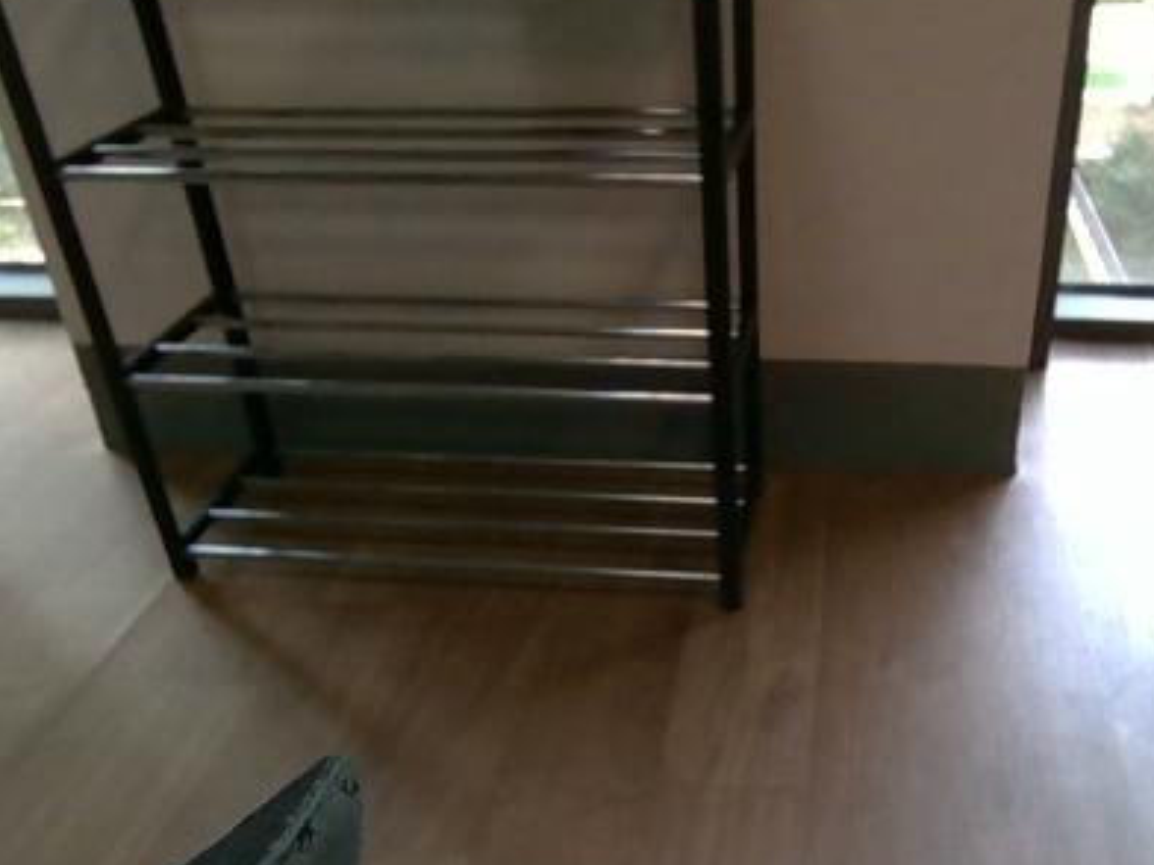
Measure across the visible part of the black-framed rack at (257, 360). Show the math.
Real span ≈ 55.1 cm
Edge pixels: (42, 211), (755, 211)
Span in the image = 755 - 42 = 713 px
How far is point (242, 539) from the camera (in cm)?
106.1
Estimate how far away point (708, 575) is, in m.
1.005
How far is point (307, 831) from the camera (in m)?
0.088
